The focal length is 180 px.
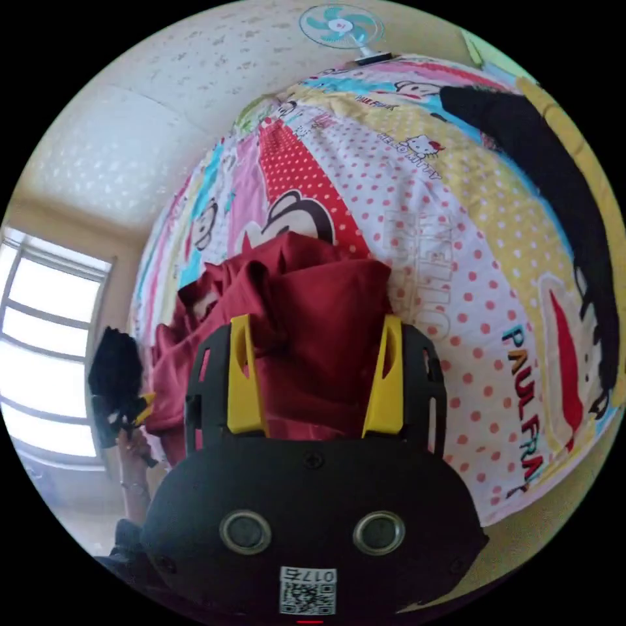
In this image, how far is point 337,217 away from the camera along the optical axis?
0.544ft

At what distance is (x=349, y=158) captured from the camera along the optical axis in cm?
17.2

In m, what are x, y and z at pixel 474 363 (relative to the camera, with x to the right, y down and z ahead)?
(0.105, 0.028, 0.091)

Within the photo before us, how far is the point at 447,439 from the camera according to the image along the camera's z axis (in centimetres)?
8.6

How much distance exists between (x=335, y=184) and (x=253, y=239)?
129 millimetres

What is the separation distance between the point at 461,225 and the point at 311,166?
0.209 m

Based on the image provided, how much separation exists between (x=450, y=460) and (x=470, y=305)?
108 mm

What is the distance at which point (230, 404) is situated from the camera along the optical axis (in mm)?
65

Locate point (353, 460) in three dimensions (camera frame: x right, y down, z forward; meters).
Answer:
(0.012, 0.041, 0.044)

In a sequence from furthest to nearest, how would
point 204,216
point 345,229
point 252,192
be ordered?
point 204,216
point 252,192
point 345,229

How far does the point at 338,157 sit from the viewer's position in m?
0.182

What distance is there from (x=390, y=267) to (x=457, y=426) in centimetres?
12.3

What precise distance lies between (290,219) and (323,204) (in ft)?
0.145

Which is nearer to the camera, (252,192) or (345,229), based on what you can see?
(345,229)

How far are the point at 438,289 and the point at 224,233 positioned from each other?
0.341 meters

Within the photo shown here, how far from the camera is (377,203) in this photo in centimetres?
14.7

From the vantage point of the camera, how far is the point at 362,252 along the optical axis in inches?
5.78

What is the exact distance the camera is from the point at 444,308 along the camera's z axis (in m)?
0.108

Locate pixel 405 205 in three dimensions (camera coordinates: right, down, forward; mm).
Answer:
(83, -103, 134)

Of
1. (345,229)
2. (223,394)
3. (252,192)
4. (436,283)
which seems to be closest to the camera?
(223,394)

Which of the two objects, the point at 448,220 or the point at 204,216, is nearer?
the point at 448,220

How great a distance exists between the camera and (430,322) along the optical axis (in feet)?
0.367

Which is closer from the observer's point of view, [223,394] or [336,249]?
[223,394]
